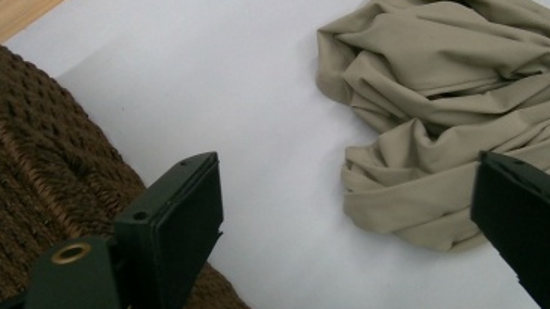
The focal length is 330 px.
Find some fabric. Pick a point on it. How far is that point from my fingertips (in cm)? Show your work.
Where the fingertips would meet: at (340, 172), depth ≈ 11.4 cm
Fabric: at (465, 70), depth ≈ 21.2 cm
Ahead = object depth − fingertip depth = 21.2 − 11.4 = 9.8 cm
Right of the fingertips ≈ 9.1 cm
Down from the fingertips ≈ -6.0 cm
Total distance = √(ahead² + right² + down²) = √(9.8² + 9.1² + (-6.0)²) = 14.7 cm
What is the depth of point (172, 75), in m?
0.284
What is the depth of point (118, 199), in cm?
18.6
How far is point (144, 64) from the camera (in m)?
0.289
